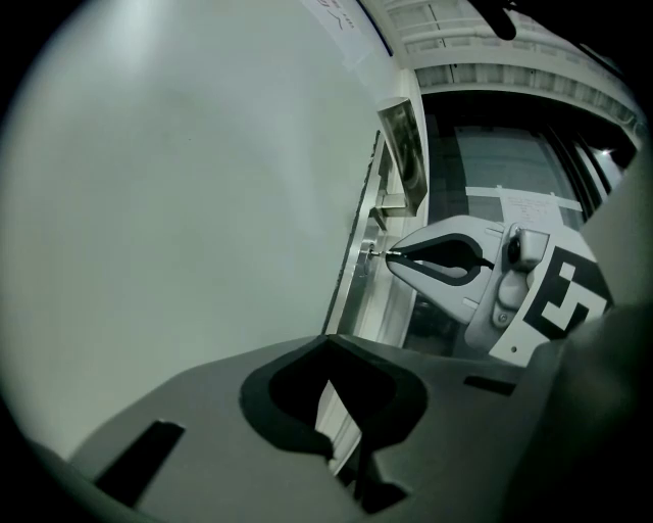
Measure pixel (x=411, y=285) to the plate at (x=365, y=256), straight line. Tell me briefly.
Approximately 0.059 m.
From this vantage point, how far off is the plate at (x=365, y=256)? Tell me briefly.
Approximately 0.174 m.
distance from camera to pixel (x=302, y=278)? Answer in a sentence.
Pixel (x=302, y=278) sits about 0.120 m away.
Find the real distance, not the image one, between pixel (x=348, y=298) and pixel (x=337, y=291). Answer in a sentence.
They're about 0.014 m apart.
